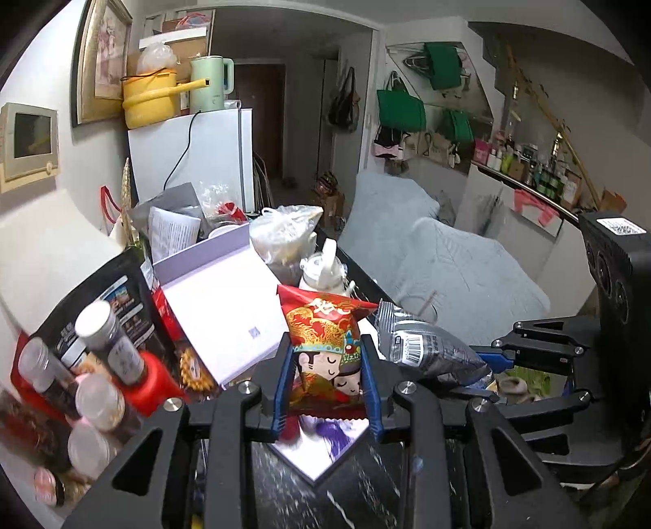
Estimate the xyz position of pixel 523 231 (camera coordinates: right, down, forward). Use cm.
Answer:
(127.6, -28.4, 121.3)

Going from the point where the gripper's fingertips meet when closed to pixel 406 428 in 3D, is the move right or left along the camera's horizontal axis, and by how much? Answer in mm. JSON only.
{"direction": "right", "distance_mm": 26}

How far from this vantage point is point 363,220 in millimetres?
1060

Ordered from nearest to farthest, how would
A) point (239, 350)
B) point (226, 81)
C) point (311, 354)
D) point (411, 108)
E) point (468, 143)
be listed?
1. point (311, 354)
2. point (239, 350)
3. point (226, 81)
4. point (411, 108)
5. point (468, 143)

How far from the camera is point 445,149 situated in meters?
2.088

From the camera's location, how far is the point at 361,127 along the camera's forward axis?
1802 mm

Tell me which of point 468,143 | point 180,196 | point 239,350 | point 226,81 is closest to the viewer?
point 239,350

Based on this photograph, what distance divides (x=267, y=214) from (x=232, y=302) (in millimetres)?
239

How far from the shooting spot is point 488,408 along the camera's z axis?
6.0 centimetres

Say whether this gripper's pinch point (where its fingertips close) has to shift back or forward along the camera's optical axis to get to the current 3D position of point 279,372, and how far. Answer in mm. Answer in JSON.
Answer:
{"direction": "back", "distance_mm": 42}

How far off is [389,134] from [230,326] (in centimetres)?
194.8

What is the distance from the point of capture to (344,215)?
2502 mm

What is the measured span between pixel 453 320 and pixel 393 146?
65.93 inches

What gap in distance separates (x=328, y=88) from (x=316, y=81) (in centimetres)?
28.5

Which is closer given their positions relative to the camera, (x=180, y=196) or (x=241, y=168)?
(x=180, y=196)

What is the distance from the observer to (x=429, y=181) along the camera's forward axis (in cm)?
215.8

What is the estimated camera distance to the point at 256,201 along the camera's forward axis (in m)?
1.095

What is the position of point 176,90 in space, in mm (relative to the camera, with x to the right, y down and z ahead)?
(-515, -648, 576)

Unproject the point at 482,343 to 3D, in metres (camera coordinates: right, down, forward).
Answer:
(0.406, 0.174, 0.532)

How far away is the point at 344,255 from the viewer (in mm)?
821

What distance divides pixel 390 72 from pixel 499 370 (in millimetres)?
2215

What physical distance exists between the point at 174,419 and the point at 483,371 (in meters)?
0.151

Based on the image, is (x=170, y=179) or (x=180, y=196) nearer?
(x=180, y=196)

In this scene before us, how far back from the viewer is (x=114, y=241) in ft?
1.436

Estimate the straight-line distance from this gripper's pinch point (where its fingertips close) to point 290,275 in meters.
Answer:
0.503

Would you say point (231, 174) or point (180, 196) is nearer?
point (180, 196)

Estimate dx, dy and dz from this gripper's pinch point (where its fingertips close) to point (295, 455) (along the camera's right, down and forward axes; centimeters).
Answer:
(-4.7, 26.4, 20.4)
